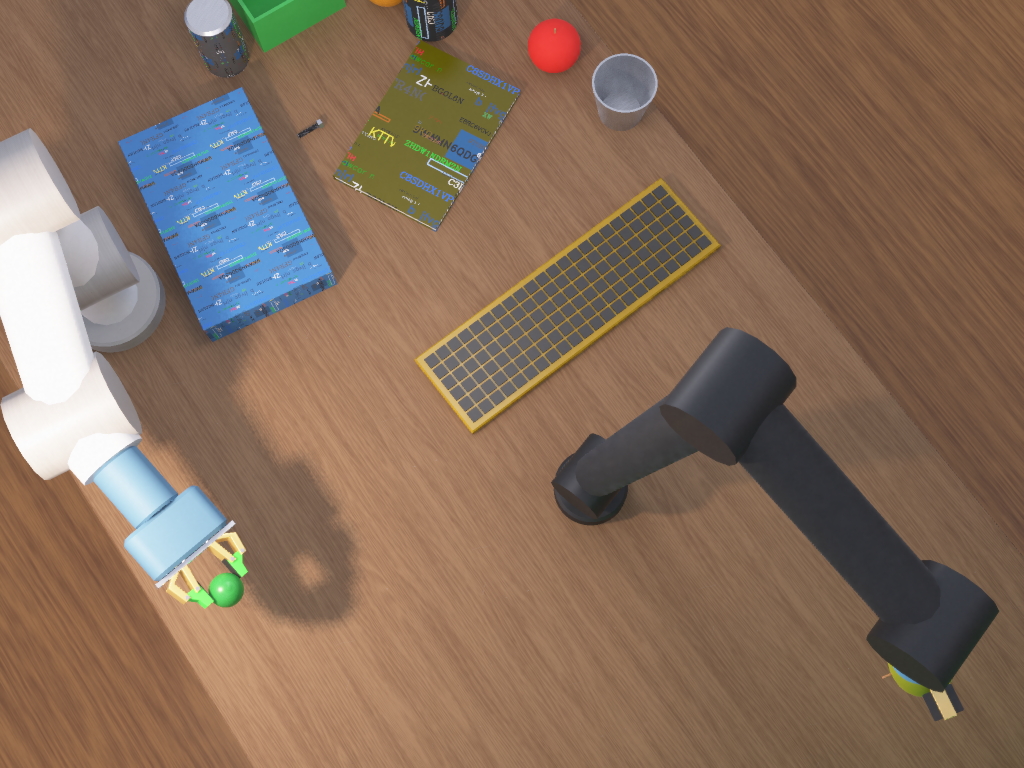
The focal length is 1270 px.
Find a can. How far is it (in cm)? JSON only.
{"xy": [217, 36], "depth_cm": 174.0}
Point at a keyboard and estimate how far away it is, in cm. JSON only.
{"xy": [566, 305], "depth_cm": 173.2}
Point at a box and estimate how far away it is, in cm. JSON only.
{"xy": [227, 214], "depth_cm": 173.5}
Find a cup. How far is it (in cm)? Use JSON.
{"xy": [623, 90], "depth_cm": 182.8}
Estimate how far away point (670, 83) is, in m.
2.72
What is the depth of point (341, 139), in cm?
182.0
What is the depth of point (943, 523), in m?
1.67
